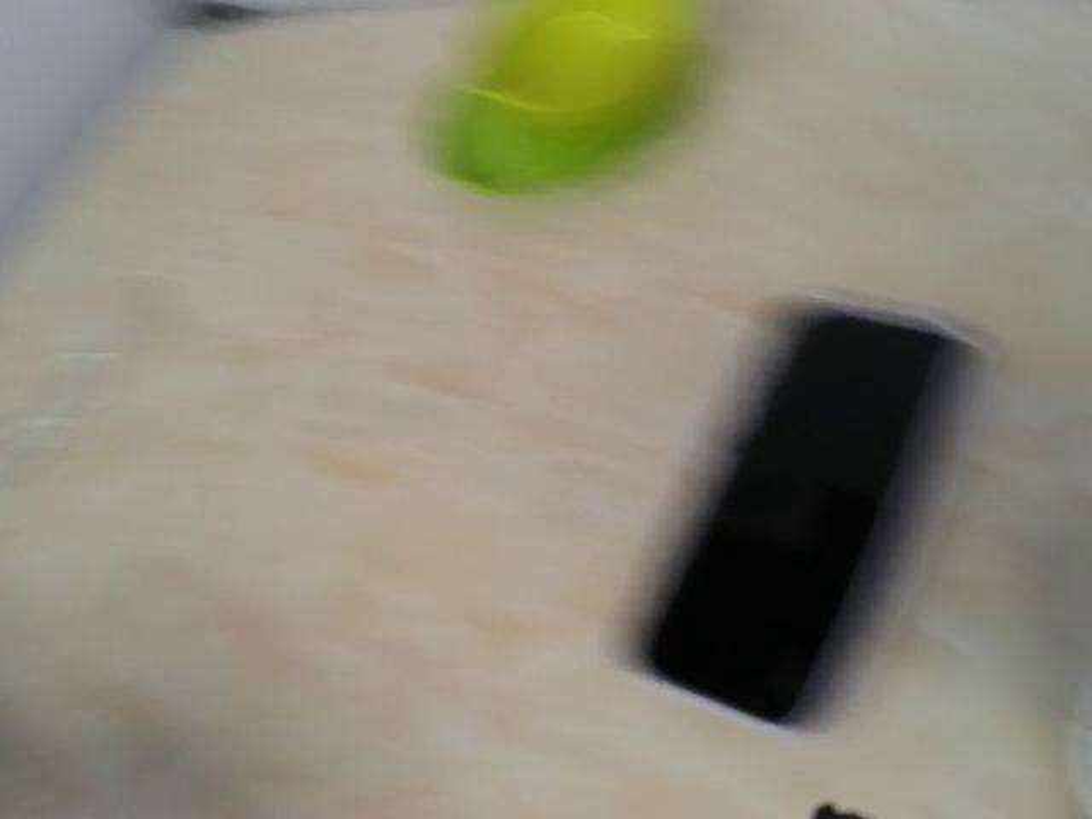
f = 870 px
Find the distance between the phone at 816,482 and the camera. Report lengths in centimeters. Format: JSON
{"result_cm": 27.3}

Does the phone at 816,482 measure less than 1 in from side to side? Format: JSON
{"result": false}

